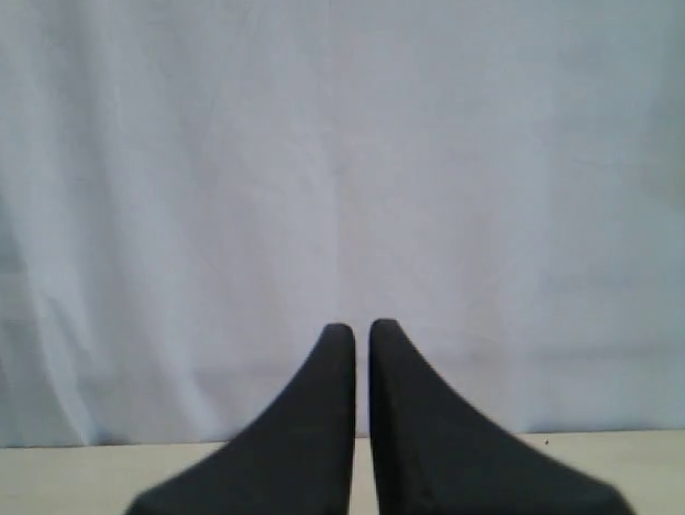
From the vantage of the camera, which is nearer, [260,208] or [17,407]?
[260,208]

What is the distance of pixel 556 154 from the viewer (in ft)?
2.12

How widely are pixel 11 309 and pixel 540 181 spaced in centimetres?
76.7

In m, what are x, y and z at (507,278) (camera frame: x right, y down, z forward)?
(0.210, 0.027, 0.695)

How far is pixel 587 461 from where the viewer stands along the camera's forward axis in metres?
0.68

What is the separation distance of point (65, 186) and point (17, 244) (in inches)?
4.82

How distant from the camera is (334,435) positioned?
2.90 inches

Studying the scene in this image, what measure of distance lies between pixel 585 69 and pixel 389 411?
642 mm

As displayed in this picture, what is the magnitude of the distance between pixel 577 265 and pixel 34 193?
73.1 cm

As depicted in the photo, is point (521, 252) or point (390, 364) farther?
point (521, 252)

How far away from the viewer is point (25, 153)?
0.74 meters

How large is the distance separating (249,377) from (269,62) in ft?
1.43

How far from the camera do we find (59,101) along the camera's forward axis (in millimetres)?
715

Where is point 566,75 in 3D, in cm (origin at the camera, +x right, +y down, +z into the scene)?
(25.7, -20.9, 62.0)

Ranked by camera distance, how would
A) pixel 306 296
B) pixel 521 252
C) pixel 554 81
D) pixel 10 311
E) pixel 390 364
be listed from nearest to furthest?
pixel 390 364 → pixel 554 81 → pixel 521 252 → pixel 306 296 → pixel 10 311

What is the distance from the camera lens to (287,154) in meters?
0.69

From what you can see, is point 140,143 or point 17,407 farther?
point 17,407

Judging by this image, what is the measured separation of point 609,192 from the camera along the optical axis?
649mm

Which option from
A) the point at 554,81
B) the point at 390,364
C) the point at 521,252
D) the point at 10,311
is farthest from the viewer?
the point at 10,311

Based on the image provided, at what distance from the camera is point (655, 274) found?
667mm

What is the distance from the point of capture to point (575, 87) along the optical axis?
0.62 metres

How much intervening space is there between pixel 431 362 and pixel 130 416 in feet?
1.51

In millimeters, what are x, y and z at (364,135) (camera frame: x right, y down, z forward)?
(27, -152, 671)
